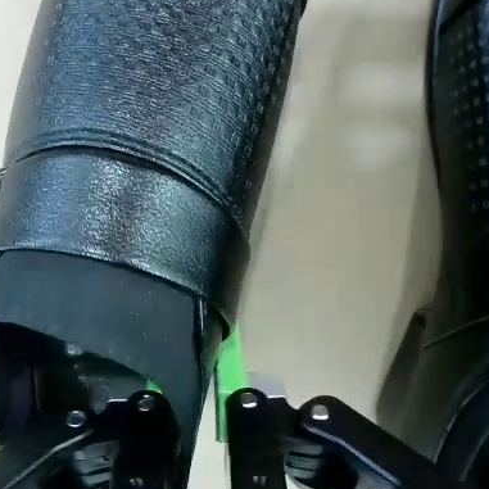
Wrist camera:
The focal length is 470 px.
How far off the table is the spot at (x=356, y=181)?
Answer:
around 0.0 inches
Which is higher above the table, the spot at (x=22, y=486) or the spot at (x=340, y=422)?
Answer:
the spot at (x=22, y=486)
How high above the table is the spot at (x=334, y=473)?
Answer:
around 3.9 inches
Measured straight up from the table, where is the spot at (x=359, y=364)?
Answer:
around 0.0 inches
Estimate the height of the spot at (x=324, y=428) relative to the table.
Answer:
around 3.7 inches
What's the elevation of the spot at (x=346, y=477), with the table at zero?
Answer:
around 4.0 inches
